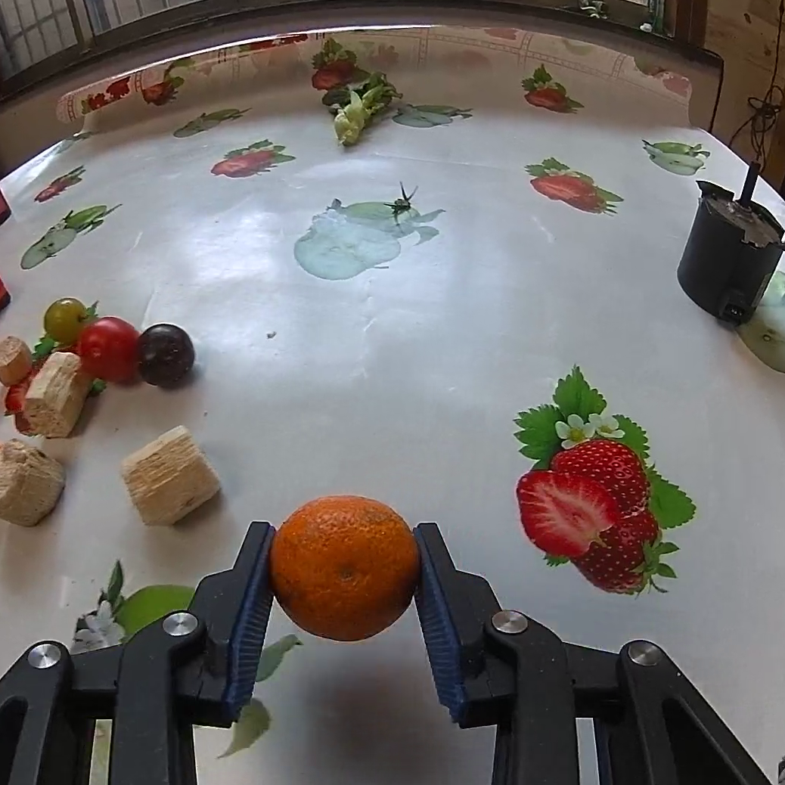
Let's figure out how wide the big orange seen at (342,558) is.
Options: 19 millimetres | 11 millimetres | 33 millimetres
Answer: 33 millimetres
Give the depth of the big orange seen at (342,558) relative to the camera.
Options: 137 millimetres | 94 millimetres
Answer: 94 millimetres
